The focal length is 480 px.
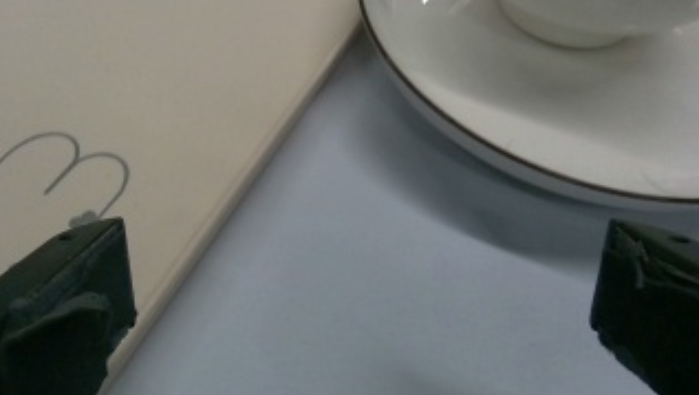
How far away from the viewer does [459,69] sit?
0.631 feet

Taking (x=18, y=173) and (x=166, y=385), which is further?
(x=18, y=173)

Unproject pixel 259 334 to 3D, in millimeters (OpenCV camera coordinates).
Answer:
(-27, 40, 139)

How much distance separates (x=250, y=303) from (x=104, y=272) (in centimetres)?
7.0

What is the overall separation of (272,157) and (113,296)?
0.100m

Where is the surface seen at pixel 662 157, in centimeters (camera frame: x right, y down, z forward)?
(10.9, -1.4, 17.4)

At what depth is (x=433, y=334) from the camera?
0.142 metres

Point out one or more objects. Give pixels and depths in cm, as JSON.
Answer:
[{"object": "tray", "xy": [76, 43], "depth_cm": 19.9}, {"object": "plate", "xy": [605, 129], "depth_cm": 18.1}]

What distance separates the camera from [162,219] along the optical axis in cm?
15.5

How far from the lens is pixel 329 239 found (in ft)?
0.515

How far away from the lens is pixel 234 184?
164 mm

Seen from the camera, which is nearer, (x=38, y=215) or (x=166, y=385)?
(x=166, y=385)

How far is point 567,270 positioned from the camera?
157 mm

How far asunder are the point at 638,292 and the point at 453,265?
0.247 feet

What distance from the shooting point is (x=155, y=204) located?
0.520ft

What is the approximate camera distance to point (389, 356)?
0.138 metres

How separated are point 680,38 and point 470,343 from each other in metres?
0.164

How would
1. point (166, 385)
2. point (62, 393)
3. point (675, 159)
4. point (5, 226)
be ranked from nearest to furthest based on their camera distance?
point (62, 393) < point (166, 385) < point (5, 226) < point (675, 159)
